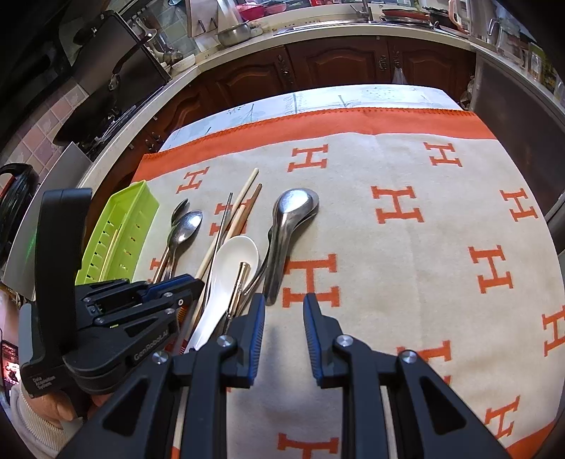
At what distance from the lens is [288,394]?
133 millimetres

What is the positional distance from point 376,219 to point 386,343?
108 mm

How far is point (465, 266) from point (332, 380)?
15.9cm

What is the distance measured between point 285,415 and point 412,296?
5.24 inches

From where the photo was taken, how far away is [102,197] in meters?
0.35

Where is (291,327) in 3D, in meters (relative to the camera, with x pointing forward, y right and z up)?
(0.159, 0.007, -0.066)

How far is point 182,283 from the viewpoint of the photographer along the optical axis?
180mm

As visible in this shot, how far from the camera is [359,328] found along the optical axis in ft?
0.47

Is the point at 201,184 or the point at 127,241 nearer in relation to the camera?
the point at 127,241

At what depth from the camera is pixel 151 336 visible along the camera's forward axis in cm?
9.9

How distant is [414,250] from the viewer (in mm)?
159

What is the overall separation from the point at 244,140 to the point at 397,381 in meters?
0.34

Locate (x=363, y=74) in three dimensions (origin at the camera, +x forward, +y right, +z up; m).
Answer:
(0.578, 0.298, 0.626)

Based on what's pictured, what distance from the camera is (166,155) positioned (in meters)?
0.37

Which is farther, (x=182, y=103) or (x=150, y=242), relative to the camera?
(x=182, y=103)

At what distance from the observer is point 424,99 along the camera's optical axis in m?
0.27

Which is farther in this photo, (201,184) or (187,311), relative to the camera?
(201,184)
